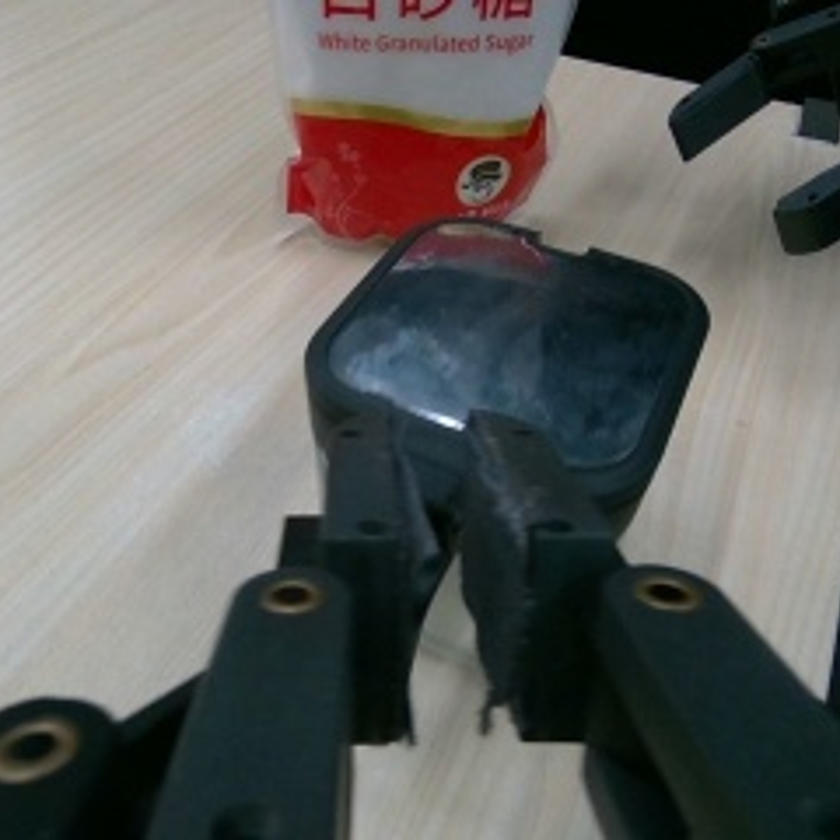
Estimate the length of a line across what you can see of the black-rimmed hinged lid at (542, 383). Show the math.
Actual size ≈ 7.1 cm
Opposite edges: (326, 323), (673, 420)
Size in pixels = √((673 - 326)² + (420 - 323)²) = 360 px
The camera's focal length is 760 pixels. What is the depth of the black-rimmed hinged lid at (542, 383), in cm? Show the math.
Distance from the camera = focal length × actual size / size in pixels = 760 × 7.1 / 360 = 15.0 cm
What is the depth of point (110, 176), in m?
0.366
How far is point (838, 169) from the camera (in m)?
0.250
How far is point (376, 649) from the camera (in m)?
0.078
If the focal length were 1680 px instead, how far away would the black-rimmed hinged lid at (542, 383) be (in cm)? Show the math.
Distance from the camera = focal length × actual size / size in pixels = 1680 × 7.1 / 360 = 33.1 cm
